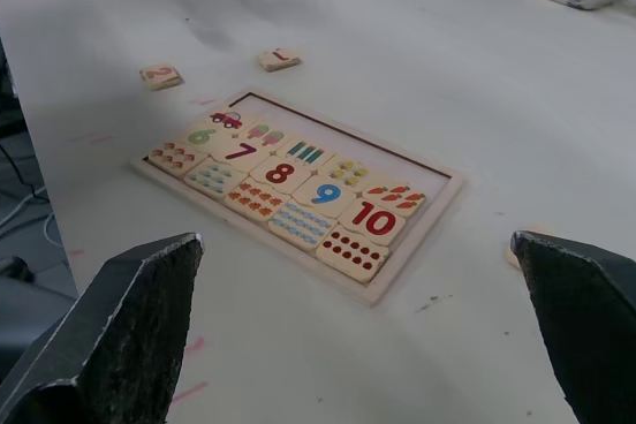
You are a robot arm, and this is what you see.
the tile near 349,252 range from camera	0.253 m
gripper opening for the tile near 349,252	0.036 m
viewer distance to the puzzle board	0.282 m
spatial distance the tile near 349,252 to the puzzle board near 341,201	0.042 m
